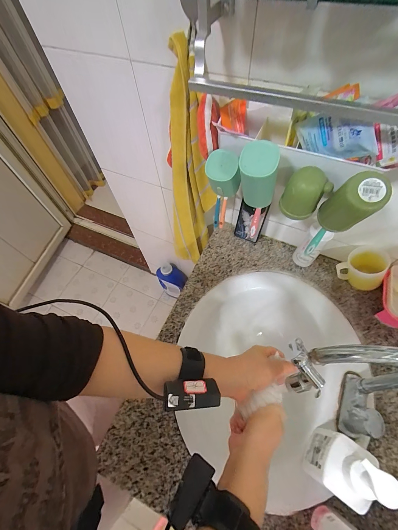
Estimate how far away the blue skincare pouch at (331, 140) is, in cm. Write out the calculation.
Endpoints: (296, 130), (377, 146)
Real size ≈ 12.8 cm
Size in pixels = √((377 - 296)² + (146 - 130)²) = 83 px
Focal length ≈ 230 px
Distance = focal length × real size / size in pixels = 230 × 12.8 / 83 = 35.5 cm
